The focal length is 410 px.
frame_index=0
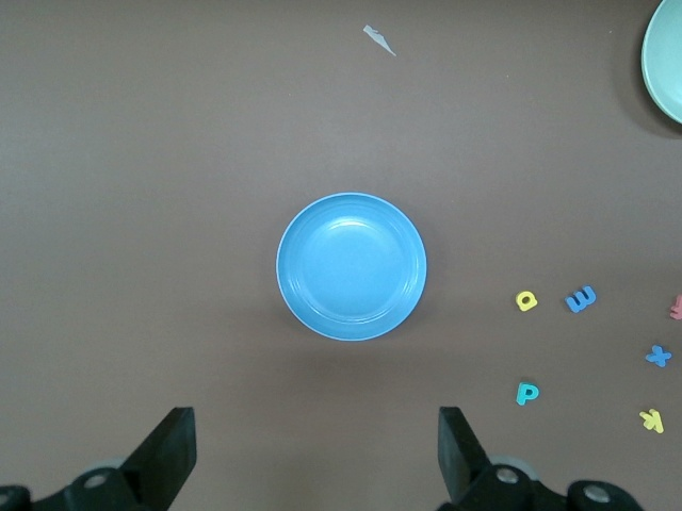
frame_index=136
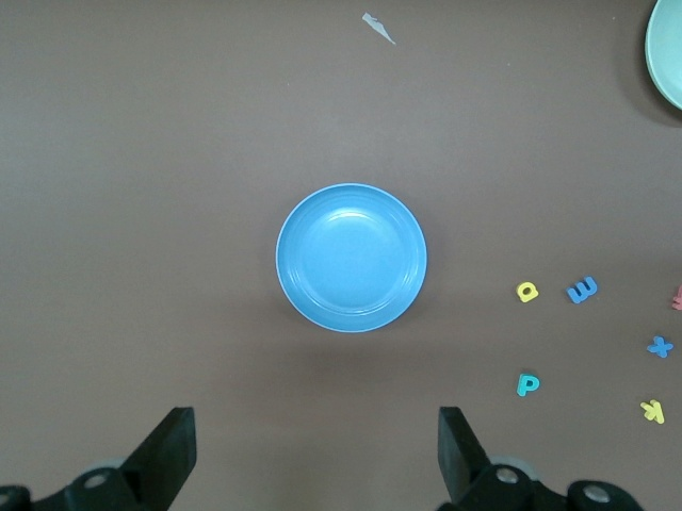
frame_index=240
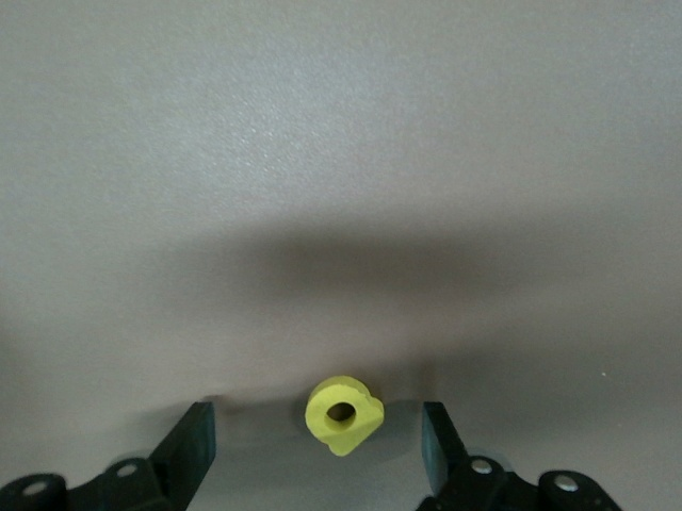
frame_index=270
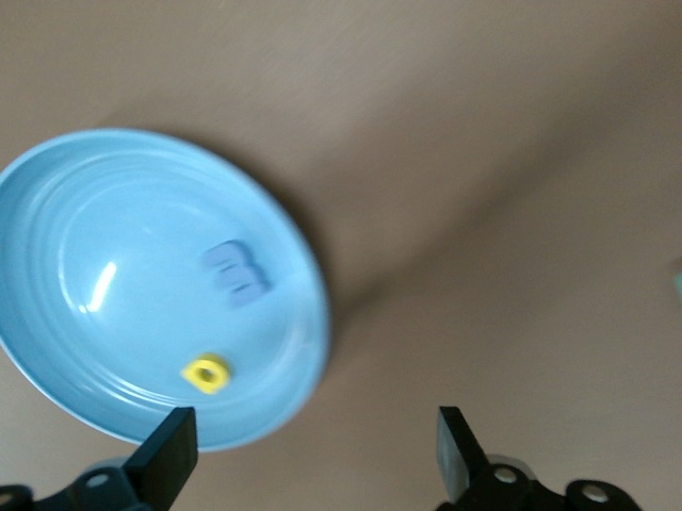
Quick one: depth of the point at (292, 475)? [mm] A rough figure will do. 293 millimeters
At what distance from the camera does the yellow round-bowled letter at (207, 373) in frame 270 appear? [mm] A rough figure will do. 261 millimeters
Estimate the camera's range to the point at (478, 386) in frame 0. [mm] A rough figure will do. 580 millimeters
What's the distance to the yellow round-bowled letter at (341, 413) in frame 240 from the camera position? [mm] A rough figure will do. 151 millimeters
